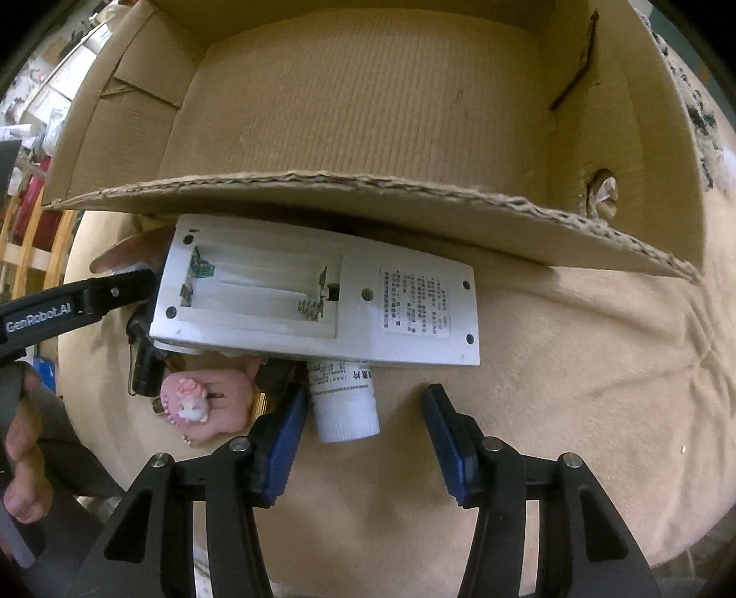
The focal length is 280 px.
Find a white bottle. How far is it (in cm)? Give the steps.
Location: (345, 400)
Endpoints: (311, 403), (373, 394)
Apparent span = √((373 − 311)² + (403 − 394)²) = 63 px
True span ≈ 2.2 cm
Depth = focal length × true span / apparent span = 280 × 2.2 / 63 = 9.8 cm
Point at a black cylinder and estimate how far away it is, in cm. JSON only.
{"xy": [145, 373], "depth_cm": 11.6}
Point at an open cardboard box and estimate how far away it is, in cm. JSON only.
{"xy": [359, 115], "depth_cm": 12.0}
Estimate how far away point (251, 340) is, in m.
0.071
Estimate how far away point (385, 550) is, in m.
0.106
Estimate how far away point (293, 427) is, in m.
0.090
